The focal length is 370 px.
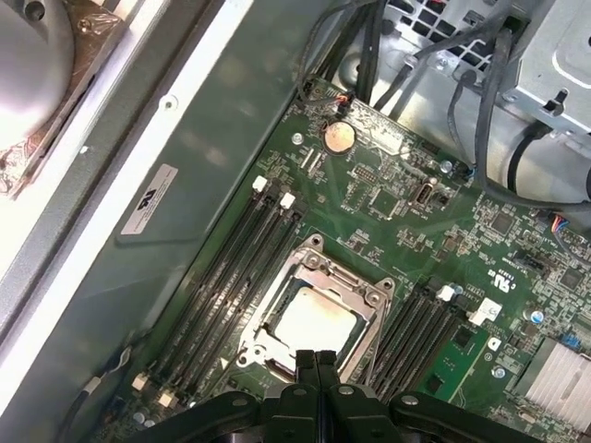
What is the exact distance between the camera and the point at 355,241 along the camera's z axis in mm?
244

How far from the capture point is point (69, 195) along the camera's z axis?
9.6 centimetres

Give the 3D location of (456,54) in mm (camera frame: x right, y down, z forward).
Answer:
(111, -117, 248)

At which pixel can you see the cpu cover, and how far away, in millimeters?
(374,305), 237 millimeters

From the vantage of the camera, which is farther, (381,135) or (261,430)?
(381,135)

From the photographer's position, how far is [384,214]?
24.4cm

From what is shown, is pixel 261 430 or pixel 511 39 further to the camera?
pixel 511 39

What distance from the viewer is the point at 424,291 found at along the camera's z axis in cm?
22.9

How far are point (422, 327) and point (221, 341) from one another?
0.438ft

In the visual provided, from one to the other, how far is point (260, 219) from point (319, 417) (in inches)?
5.90

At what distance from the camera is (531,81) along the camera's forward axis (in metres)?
0.16

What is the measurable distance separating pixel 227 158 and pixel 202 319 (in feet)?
0.37

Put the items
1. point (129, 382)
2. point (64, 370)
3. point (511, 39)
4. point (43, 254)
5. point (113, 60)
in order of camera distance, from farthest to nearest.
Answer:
1. point (113, 60)
2. point (129, 382)
3. point (511, 39)
4. point (64, 370)
5. point (43, 254)

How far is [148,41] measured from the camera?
3.80 inches

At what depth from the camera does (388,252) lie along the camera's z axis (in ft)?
0.80

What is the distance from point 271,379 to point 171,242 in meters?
0.12

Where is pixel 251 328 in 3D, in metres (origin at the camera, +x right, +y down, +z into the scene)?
(-0.028, 0.068, 0.243)

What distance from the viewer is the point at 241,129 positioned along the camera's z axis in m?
0.19
